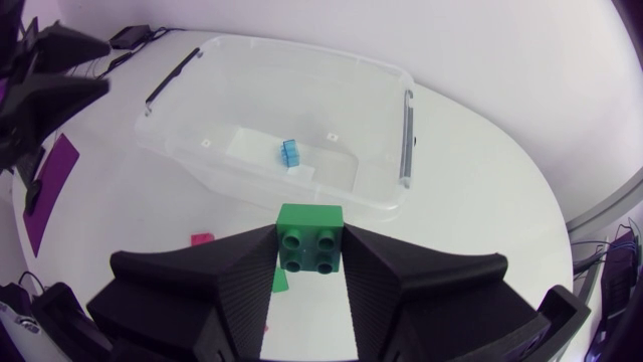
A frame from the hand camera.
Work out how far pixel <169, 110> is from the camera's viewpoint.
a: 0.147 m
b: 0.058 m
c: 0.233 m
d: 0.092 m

c

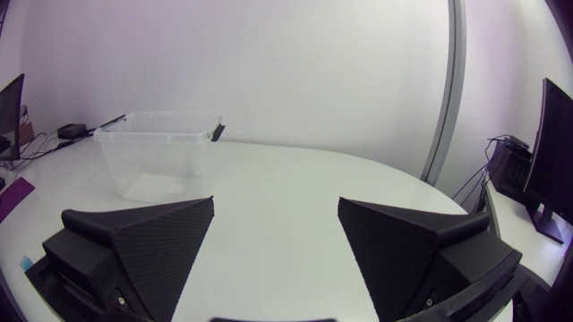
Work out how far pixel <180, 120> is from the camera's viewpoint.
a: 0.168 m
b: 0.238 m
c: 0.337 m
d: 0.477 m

d

